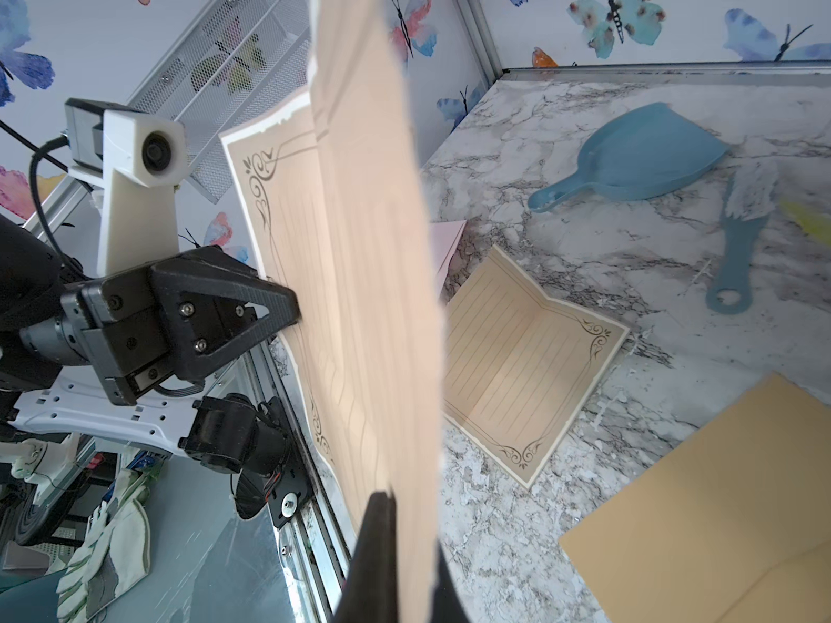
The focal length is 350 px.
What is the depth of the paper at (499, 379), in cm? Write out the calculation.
True size ≈ 18.1 cm
Opposite edges: (466, 433), (551, 298)
Size in the image = √((551 - 466)² + (433 - 298)²) = 160 px
Depth = focal length × true size / size in the image = 350 × 18.1 / 160 = 39.6 cm
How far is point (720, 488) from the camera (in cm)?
27.3
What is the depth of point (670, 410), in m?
0.314
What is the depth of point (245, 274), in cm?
19.5
